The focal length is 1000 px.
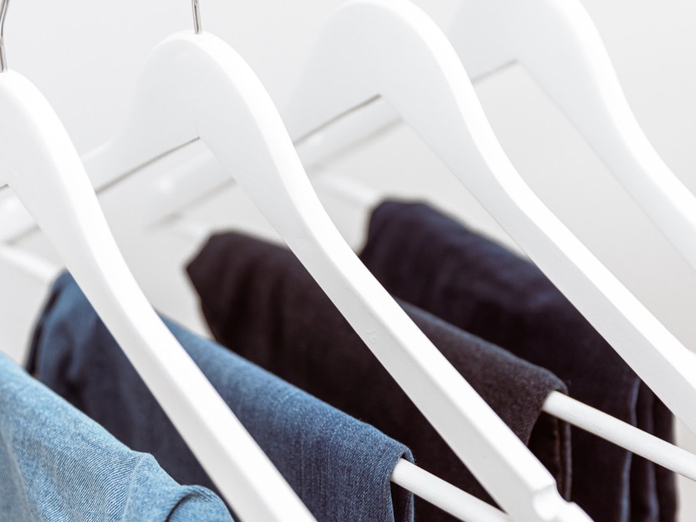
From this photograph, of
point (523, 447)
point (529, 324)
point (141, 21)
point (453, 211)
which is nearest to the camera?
point (523, 447)

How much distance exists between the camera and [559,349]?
2.08ft

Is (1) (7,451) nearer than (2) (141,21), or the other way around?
(1) (7,451)

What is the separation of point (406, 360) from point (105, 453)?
14cm

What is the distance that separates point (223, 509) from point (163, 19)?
0.54 m

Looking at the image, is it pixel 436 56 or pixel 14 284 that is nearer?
pixel 436 56

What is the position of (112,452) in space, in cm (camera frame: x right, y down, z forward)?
(-11, 9, 44)

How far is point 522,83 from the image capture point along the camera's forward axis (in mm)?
1015

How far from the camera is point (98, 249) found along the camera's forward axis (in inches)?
16.5

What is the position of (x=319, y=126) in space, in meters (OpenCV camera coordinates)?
(-0.02, -0.08, 0.58)

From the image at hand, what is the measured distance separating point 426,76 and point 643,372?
175 millimetres

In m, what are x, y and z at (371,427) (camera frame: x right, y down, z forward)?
(0.01, 0.08, 0.48)

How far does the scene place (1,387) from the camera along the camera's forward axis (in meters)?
0.51

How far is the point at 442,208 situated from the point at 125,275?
0.66m

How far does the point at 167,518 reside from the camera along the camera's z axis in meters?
0.41

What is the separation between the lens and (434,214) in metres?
0.77

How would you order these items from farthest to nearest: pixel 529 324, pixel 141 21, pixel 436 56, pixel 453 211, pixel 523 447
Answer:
pixel 453 211, pixel 141 21, pixel 529 324, pixel 436 56, pixel 523 447

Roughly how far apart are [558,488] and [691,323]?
1.96ft

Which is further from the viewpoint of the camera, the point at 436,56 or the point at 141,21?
the point at 141,21

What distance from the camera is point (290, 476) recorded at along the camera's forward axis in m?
0.54

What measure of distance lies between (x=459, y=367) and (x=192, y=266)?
0.91 feet

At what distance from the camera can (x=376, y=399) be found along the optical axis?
66cm

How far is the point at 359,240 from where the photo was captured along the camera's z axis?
1.04m
